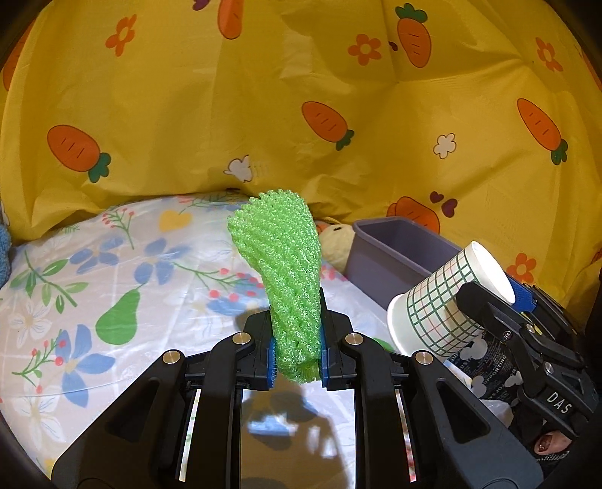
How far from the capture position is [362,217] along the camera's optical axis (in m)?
0.653

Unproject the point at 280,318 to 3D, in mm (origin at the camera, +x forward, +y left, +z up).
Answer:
(86, 7, -31)

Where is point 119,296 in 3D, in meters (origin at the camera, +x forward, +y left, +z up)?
(0.221, 0.229, -0.073)

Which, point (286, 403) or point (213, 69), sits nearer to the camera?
point (286, 403)

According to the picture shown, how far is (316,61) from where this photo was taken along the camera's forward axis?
1.314ft

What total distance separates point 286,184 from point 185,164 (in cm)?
24.4

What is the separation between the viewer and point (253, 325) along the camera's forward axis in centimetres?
8.9

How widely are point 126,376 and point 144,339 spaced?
0.050 m

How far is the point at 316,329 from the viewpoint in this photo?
84 millimetres

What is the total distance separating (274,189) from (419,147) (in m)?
0.380

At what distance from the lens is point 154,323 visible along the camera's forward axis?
8.24 inches

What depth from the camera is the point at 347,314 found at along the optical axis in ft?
0.920

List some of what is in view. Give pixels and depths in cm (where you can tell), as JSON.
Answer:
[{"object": "cup", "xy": [448, 297], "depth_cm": 10.9}, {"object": "grey-purple bin", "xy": [395, 255], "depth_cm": 27.3}, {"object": "green foam net sleeve", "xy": [286, 263]}, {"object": "flowered tablecloth", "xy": [94, 282]}, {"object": "pale yellow plush", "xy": [335, 240], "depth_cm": 47.9}]

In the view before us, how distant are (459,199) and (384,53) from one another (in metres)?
0.402

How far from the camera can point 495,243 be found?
393 millimetres

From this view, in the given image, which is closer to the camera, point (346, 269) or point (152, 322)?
point (152, 322)

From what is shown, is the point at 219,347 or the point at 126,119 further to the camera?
the point at 126,119

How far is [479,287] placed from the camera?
3.60 inches
